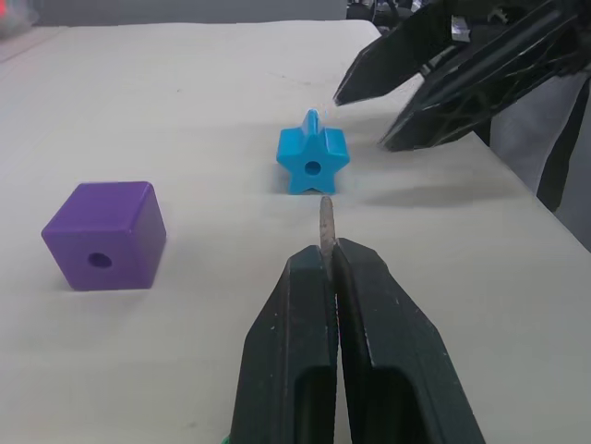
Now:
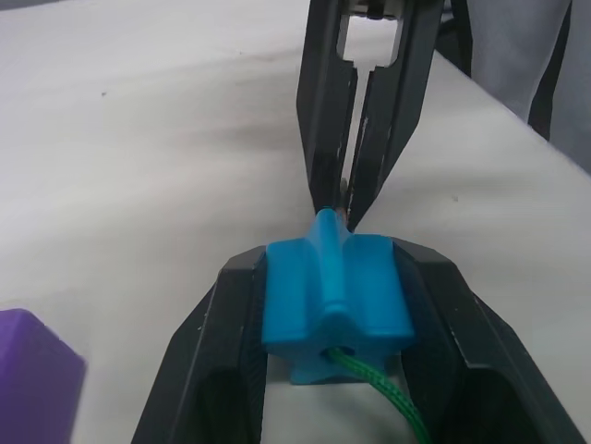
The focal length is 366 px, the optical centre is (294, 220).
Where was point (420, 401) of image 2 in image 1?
on the gripper
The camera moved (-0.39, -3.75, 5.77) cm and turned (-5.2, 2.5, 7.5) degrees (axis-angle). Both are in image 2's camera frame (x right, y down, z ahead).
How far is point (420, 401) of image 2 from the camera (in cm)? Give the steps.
Same point in image 1: it moves with the camera, so can't triangulate
Depth ≈ 7.1 cm
